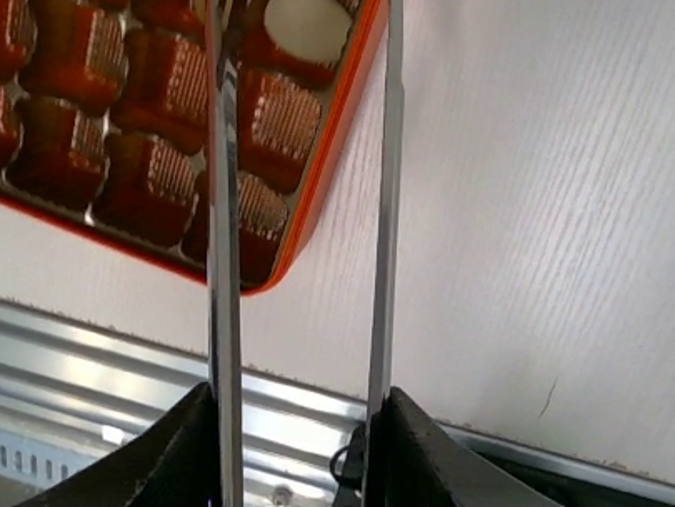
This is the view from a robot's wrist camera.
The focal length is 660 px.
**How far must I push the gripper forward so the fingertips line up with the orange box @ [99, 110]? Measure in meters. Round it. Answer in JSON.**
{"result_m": 0.17}

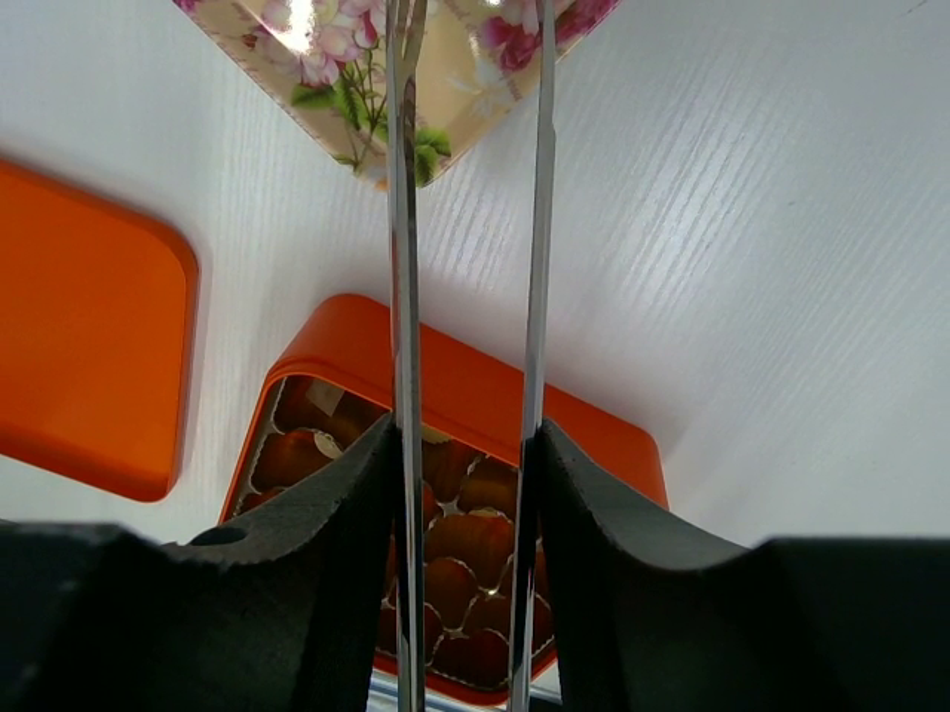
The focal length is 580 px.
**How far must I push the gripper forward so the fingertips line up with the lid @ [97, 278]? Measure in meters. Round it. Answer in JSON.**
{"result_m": 0.12}

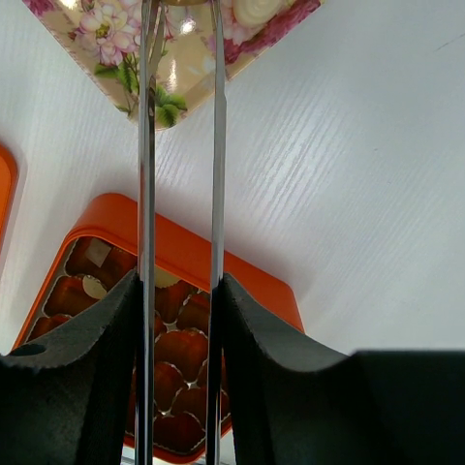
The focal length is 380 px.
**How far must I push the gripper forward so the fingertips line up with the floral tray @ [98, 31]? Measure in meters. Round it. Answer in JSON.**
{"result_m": 0.15}

